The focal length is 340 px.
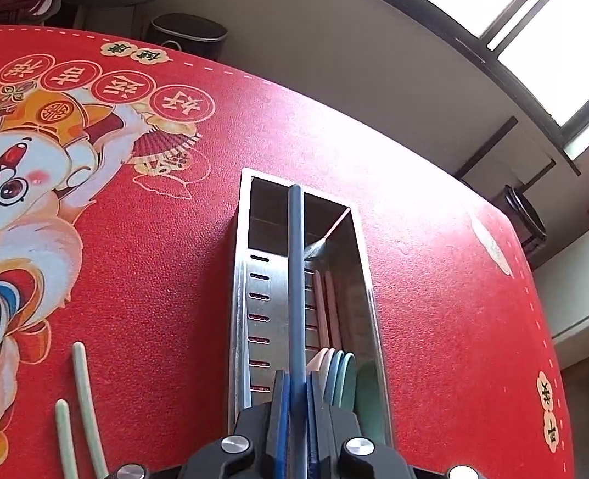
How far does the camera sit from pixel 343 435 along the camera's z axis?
0.261 ft

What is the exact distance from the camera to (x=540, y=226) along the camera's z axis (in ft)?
3.633

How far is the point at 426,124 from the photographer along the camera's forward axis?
1.205 m

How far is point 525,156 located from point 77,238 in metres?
1.603

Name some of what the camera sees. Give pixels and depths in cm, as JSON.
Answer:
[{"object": "steel utensil tray", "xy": [243, 268], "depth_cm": 18.5}, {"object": "thin blue chopstick", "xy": [296, 279], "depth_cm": 14.4}, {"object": "dark bin", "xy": [188, 38], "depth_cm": 78.9}]

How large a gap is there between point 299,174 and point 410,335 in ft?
0.609

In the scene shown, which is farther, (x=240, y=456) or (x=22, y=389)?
(x=22, y=389)

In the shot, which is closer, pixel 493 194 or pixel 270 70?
pixel 270 70

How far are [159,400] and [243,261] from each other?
91mm

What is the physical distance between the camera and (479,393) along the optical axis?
26.7cm

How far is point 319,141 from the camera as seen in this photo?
1.290 ft

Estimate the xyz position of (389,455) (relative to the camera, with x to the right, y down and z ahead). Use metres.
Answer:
(0.024, 0.052, 0.068)

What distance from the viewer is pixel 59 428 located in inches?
4.65

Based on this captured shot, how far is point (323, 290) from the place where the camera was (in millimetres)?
253

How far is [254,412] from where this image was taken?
0.299 feet

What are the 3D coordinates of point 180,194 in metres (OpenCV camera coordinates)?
(-0.088, -0.037, 0.252)

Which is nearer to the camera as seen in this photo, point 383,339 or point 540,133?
point 383,339

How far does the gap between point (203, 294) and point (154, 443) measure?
0.098 metres
